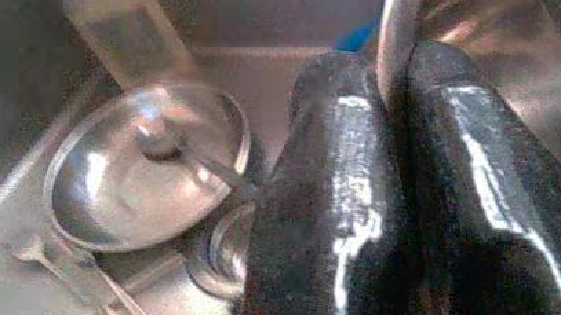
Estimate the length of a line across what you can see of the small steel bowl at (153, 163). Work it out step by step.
True size ≈ 17.5 cm
Endpoints: (50, 215), (246, 117)
Size in pixels = √((246 − 50)² + (215 − 117)²) = 219 px
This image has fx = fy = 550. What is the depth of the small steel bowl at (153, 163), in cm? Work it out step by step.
Depth = focal length × true size / size in pixels = 550 × 17.5 / 219 = 43.9 cm
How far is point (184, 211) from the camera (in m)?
0.454
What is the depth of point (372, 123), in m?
0.070
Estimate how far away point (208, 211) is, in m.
0.425
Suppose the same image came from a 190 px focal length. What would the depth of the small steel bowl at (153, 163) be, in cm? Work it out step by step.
Depth = focal length × true size / size in pixels = 190 × 17.5 / 219 = 15.2 cm
